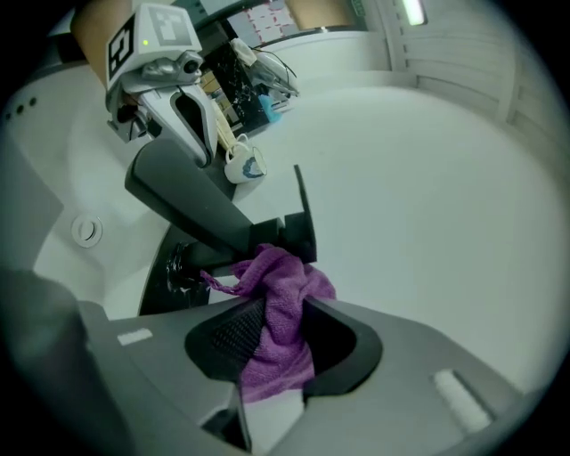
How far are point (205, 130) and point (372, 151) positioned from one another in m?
0.335

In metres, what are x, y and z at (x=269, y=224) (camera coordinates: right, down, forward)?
(-0.016, -0.001, 0.127)

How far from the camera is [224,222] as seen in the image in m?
0.102

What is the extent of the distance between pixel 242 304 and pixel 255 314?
12 millimetres

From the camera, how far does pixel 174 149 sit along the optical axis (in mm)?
63

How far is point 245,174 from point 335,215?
235 mm

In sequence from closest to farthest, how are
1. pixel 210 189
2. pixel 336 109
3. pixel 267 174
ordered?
pixel 210 189 → pixel 267 174 → pixel 336 109

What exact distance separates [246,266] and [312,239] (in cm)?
6.3

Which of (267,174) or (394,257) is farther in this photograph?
(267,174)

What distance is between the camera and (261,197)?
0.297 m

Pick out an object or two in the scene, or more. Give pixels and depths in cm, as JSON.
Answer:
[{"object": "cloth", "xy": [278, 325], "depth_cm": 8.3}, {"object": "faucet", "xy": [201, 214], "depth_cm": 8.0}]

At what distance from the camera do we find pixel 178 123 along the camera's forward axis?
92 millimetres

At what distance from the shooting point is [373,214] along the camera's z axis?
0.178 metres

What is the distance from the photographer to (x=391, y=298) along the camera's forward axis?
0.113m

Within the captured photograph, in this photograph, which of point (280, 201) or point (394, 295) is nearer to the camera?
point (394, 295)

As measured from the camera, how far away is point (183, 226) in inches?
2.88

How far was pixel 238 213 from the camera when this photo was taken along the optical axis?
120 mm

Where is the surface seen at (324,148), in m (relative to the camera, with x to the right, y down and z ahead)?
(0.107, -0.215, 0.333)
